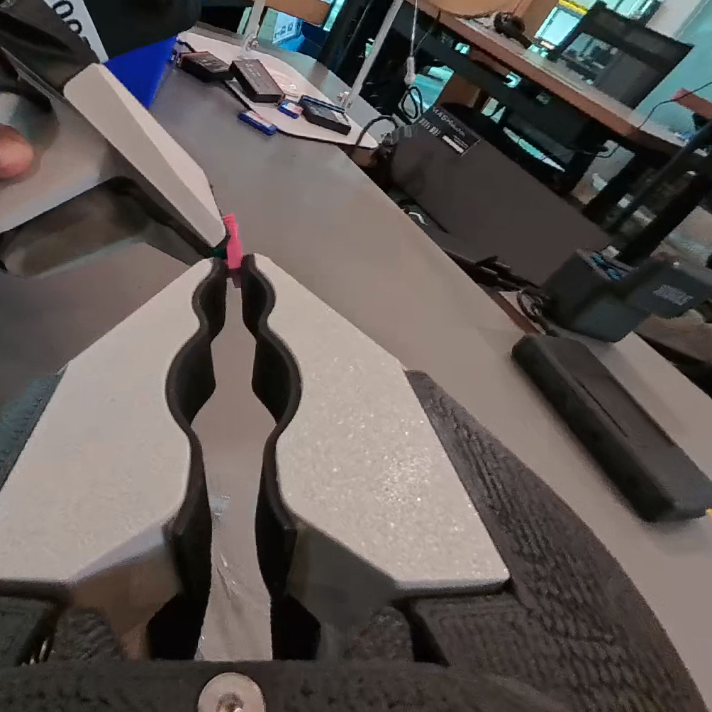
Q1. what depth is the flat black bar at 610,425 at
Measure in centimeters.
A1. 37.6 cm

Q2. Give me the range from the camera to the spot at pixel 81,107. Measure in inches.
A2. 5.5 in

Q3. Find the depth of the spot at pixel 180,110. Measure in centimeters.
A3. 45.0 cm

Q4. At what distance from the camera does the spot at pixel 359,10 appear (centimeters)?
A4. 79.8 cm

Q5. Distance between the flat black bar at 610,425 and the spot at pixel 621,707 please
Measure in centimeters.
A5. 33.3 cm

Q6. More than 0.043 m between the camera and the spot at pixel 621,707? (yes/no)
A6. yes

